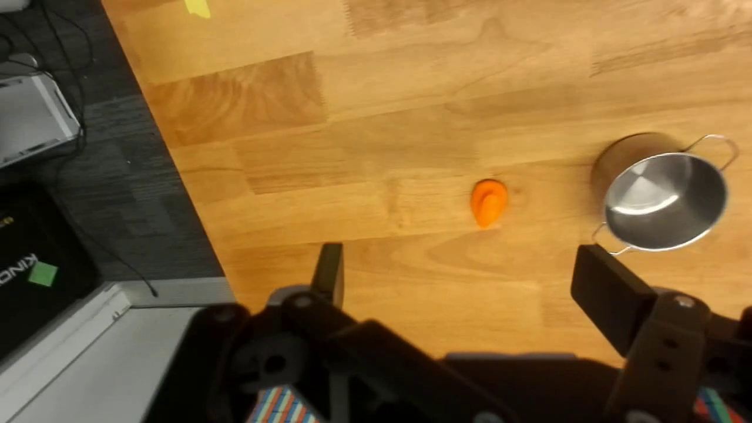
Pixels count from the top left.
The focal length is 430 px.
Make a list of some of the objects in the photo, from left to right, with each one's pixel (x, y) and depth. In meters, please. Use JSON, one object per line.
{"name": "black box", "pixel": [45, 268], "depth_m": 1.697}
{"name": "orange toy", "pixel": [489, 200], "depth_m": 0.456}
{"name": "silver metal pot", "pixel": [654, 194], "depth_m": 0.437}

